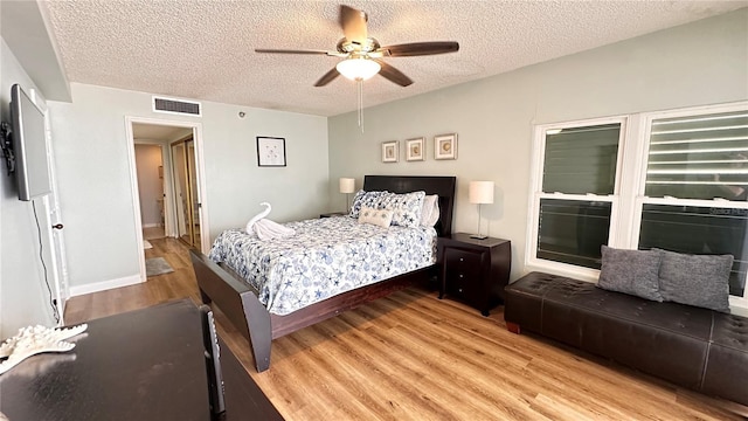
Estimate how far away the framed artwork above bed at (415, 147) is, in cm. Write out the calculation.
Edges: (415, 137), (415, 161)
Physical span: about 32.3 cm
Span in the image = 161 - 137 = 24 px
Focal length: about 310 px
Distance = focal length * physical span / span in the image = 310 * 32.3 / 24 = 417.2 cm
